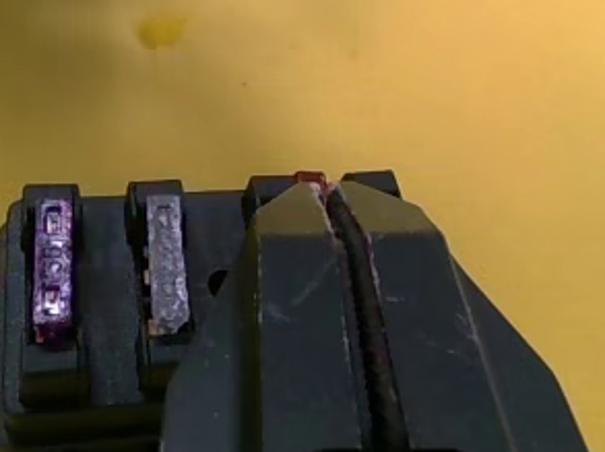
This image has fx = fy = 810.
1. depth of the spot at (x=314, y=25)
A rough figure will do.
Around 7 in.
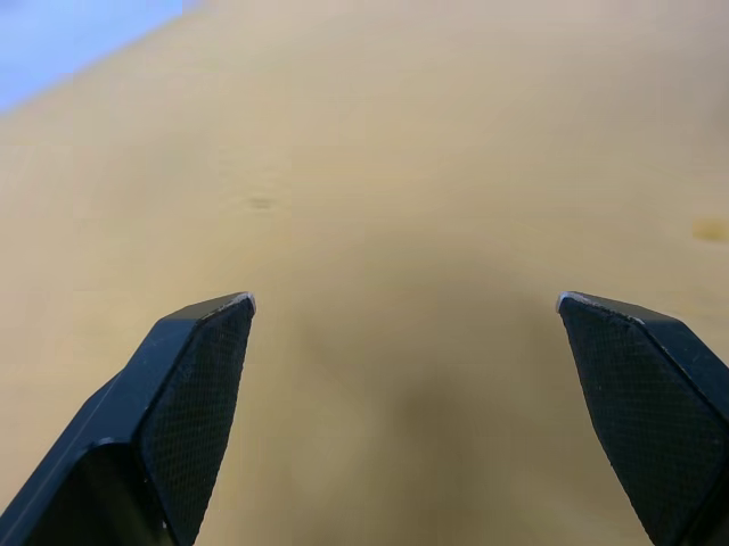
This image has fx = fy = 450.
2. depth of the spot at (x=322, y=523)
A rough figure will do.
Around 3 in.
